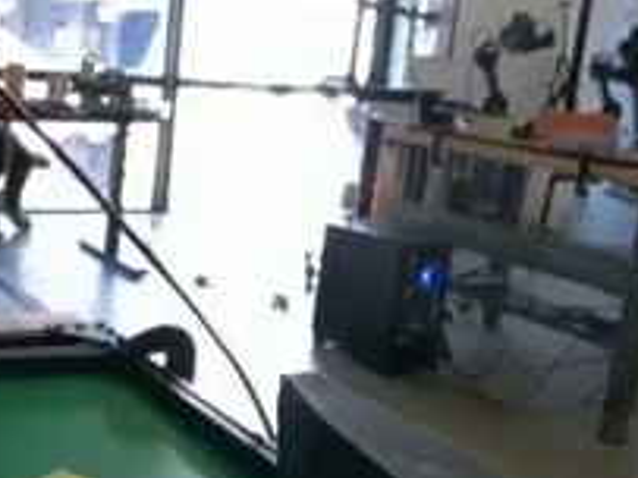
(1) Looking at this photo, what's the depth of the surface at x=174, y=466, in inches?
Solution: About 26.3 in from the camera.
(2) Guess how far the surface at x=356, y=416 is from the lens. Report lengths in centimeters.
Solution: It's about 9.7 cm away.
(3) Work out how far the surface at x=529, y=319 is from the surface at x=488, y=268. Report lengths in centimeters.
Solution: Roughly 31.3 cm.
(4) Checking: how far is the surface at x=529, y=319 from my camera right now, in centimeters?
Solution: I'd say 406.7 cm.
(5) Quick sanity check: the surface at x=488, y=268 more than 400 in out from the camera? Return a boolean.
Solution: false
